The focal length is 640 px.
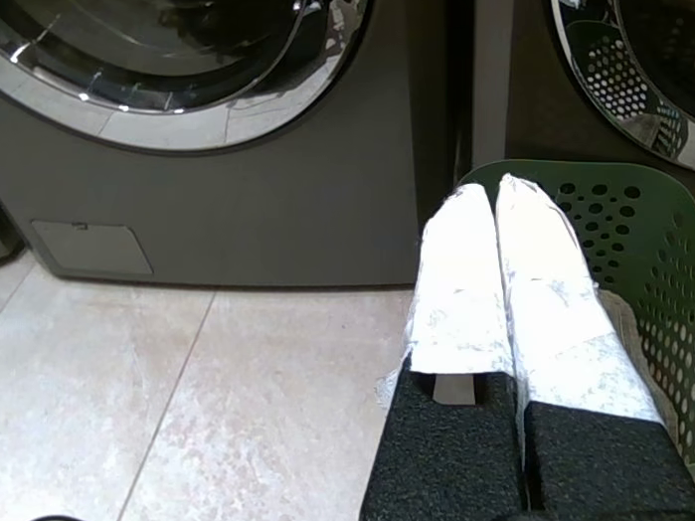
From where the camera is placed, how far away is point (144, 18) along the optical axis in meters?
0.760

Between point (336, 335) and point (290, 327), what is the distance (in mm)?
76

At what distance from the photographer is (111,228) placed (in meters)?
1.025

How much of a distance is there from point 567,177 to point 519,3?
0.228 m

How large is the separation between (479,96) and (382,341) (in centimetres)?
41.4

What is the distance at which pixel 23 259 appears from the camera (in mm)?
1216

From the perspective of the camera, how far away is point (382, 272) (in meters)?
1.029

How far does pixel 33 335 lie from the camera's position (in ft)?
3.625

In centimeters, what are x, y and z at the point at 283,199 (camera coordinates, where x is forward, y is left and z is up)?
(93.0, 8.5, 8.7)

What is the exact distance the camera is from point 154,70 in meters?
0.808

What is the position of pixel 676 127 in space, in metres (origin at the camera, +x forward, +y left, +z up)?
(0.688, -0.376, 0.152)

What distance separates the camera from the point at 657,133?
0.700m

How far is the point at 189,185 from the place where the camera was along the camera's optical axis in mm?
933

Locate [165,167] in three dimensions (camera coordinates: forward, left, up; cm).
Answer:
(91.4, 24.1, 12.7)

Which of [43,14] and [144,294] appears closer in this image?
[43,14]

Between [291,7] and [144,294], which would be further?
[144,294]

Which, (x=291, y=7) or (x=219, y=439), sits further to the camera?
(x=219, y=439)

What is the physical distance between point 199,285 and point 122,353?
155mm

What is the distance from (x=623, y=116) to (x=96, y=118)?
651 millimetres

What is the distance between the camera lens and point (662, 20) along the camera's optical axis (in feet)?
2.028

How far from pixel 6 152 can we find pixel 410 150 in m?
0.553
